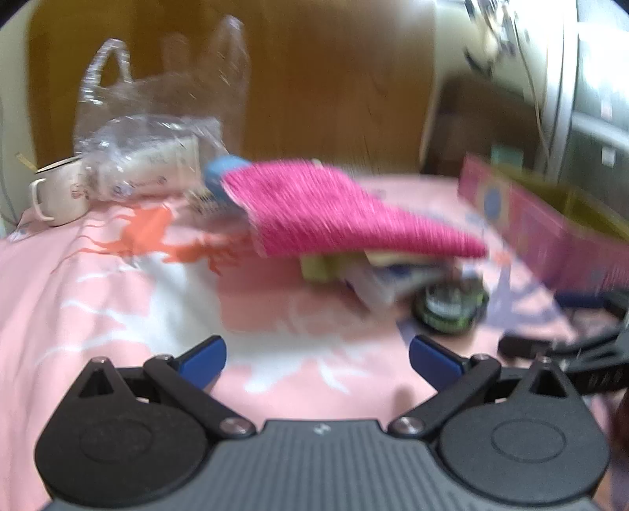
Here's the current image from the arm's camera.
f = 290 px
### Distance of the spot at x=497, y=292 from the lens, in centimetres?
approx. 22.7 centimetres

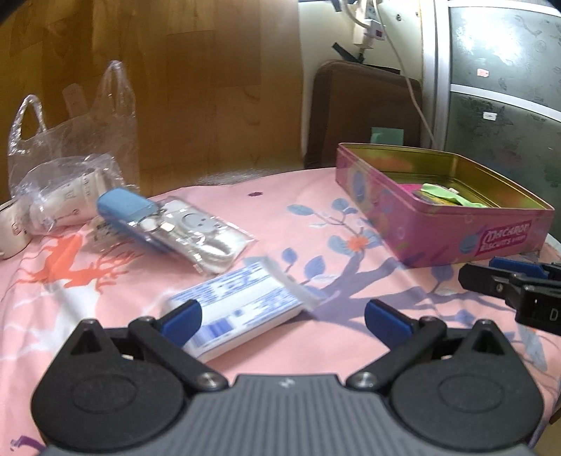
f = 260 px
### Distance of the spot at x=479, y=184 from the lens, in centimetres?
approx. 43.3 centimetres

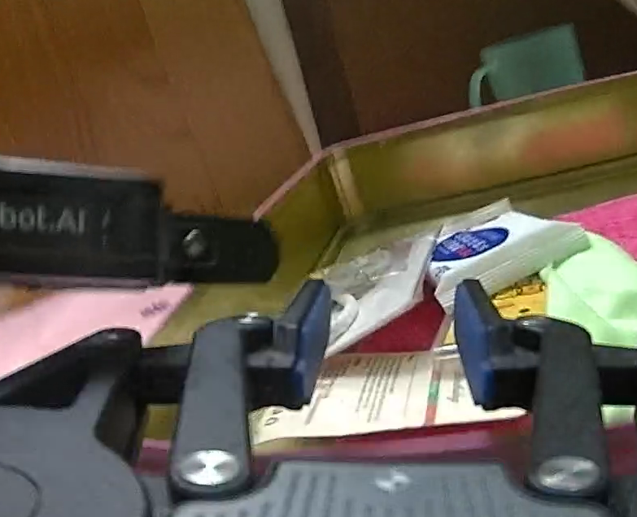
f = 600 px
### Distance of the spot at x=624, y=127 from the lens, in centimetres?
approx. 37.4 centimetres

